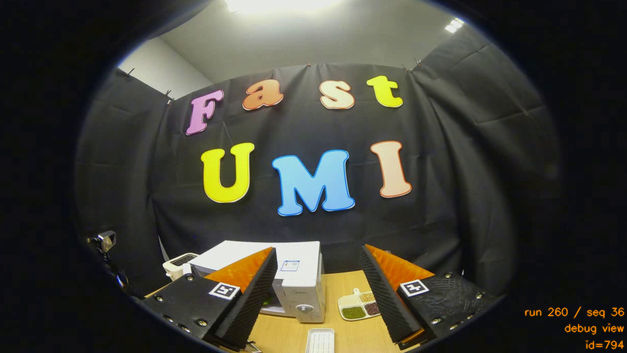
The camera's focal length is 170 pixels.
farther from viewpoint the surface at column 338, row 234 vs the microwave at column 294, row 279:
surface at column 338, row 234
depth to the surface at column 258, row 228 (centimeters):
68.3
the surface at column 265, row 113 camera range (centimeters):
73.6
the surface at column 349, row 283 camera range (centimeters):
51.8
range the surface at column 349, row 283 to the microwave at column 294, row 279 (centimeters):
36.0
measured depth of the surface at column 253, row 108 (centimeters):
73.7
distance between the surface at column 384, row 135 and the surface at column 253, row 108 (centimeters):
67.9
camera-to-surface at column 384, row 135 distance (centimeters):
71.9
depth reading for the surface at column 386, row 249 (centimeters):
63.4
